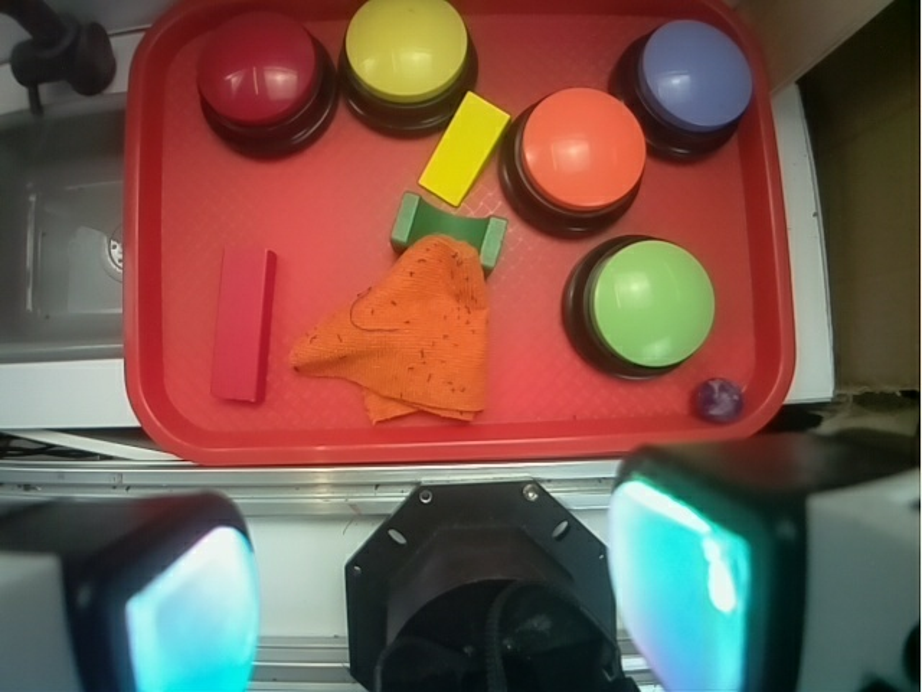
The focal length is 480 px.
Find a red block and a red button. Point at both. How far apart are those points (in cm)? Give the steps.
Red block: pixel (242, 322), depth ≈ 27.6 cm
Red button: pixel (261, 71), depth ≈ 26.0 cm
Difference across the image ≈ 14.3 cm
Depth difference = 27.6 - 26.0 = 1.6 cm
Straight-line distance = √(difference across the image² + depth difference²) = √(14.3² + 1.6²) = 14.4 cm
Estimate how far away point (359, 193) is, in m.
0.291
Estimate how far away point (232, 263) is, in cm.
27.7
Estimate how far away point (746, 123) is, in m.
0.298
